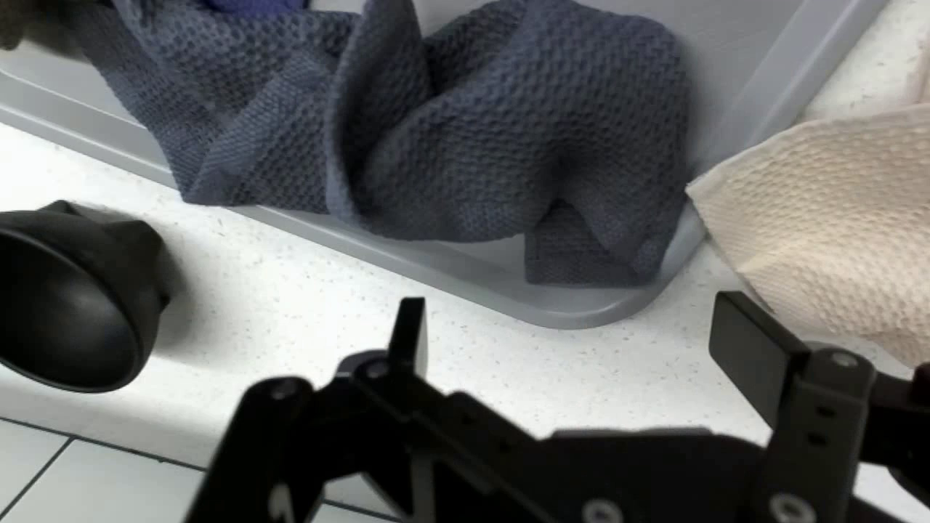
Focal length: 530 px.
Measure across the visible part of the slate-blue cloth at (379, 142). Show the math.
Physical size ≈ 26.2 cm
Opposite edges: (159, 142), (684, 142)
Size in pixels = 684 - 159 = 525 px
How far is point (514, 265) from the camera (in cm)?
29.8
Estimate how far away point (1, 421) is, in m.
0.474
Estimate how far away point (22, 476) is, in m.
0.442
